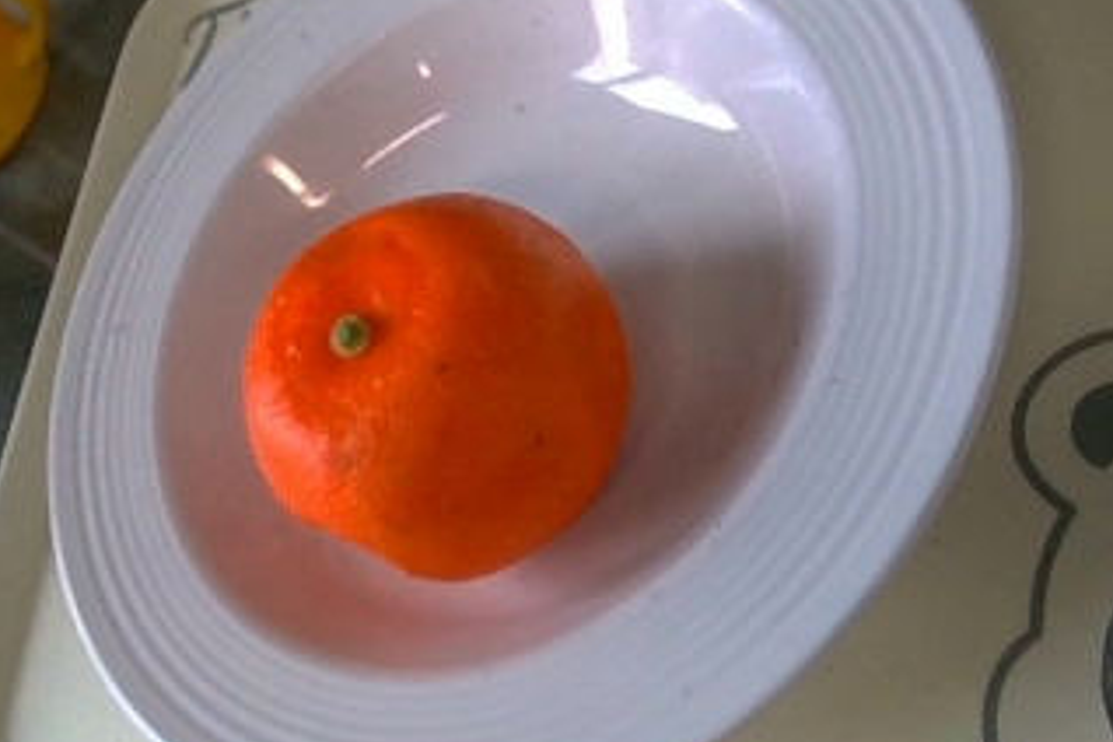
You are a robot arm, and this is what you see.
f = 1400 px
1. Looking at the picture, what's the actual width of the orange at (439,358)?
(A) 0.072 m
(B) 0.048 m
A
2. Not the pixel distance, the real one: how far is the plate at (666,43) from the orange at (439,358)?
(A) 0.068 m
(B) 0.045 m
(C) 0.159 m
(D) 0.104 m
D
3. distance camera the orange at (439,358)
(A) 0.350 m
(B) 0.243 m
B
